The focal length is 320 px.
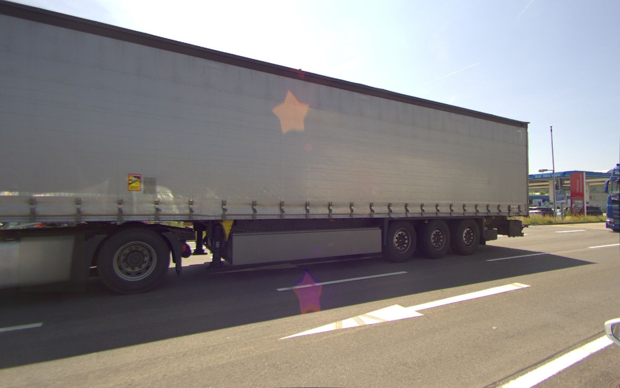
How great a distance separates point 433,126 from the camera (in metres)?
8.30

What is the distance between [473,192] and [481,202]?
0.47 metres

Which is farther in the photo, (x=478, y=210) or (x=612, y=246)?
(x=612, y=246)

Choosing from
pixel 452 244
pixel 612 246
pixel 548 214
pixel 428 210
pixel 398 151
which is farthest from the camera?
pixel 548 214

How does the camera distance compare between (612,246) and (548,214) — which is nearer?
(612,246)

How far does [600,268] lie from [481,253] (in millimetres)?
2462

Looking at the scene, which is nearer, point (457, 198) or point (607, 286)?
point (607, 286)

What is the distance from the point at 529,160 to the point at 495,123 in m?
2.10

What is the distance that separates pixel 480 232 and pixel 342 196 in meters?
5.17

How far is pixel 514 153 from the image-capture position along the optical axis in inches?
404

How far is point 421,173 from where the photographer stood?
8.14 metres

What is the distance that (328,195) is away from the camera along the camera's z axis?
6.69m

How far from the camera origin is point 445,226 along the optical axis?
8782 mm

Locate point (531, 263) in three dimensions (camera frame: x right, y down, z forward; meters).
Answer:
(5.32, 1.55, 7.71)

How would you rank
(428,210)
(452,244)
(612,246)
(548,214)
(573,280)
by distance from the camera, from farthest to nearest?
1. (548,214)
2. (612,246)
3. (452,244)
4. (428,210)
5. (573,280)

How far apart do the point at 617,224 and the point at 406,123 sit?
18074mm

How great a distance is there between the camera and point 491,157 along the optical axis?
955cm

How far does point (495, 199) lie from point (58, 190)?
10587 millimetres

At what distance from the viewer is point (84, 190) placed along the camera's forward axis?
4623mm

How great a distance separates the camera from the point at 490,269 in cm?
700

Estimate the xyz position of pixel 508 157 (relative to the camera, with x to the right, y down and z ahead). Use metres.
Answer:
(6.17, -1.16, 9.99)

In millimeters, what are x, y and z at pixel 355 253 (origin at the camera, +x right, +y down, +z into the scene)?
(1166, 1485, 8579)

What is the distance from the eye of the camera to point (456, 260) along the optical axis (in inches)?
309
